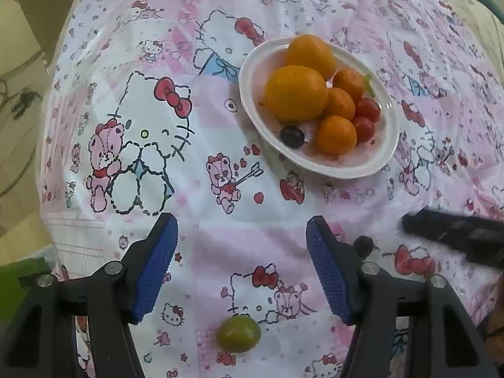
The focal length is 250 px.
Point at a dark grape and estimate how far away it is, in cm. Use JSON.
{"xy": [292, 136], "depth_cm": 23.8}
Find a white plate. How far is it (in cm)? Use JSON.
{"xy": [389, 123], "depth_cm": 26.3}
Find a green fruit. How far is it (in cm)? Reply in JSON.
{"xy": [238, 334], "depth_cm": 14.2}
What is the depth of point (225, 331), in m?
0.14
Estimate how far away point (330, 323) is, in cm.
16.8
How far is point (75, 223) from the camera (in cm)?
17.0
